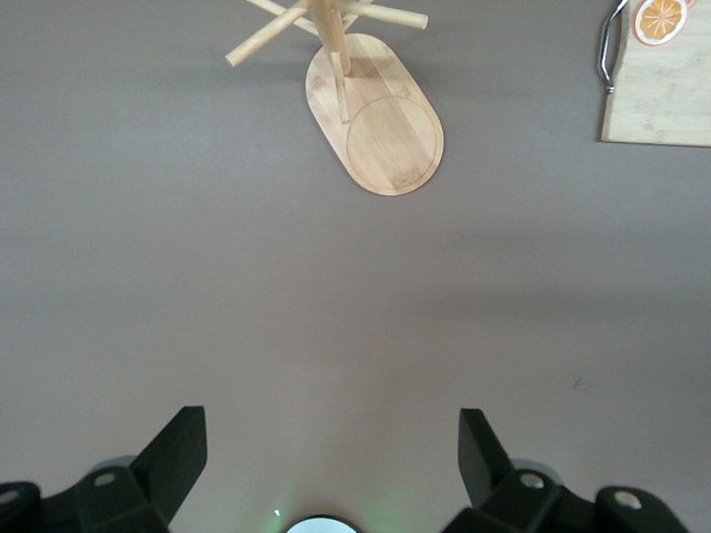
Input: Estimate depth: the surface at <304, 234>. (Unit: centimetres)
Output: Roughly 61.1 centimetres from the viewpoint.
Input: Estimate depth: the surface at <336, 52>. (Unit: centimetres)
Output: Roughly 44.8 centimetres from the viewpoint.
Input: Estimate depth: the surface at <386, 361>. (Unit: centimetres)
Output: Roughly 64.7 centimetres from the viewpoint.
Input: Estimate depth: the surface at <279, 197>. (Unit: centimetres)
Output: Roughly 60.1 centimetres from the viewpoint.
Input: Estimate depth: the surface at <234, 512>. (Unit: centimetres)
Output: Roughly 71.2 centimetres from the viewpoint.
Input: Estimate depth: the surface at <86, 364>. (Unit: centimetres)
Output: Roughly 66.3 centimetres from the viewpoint.
